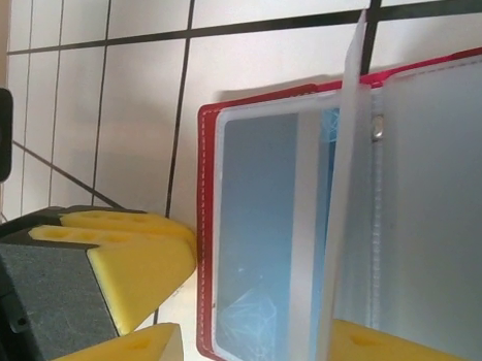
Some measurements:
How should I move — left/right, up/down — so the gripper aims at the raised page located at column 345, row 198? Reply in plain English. Translate 0.027 m right and 0.020 m up.
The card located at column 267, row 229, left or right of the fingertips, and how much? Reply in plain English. Approximately 0.007 m right.
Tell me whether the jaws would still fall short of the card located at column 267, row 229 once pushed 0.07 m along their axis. no
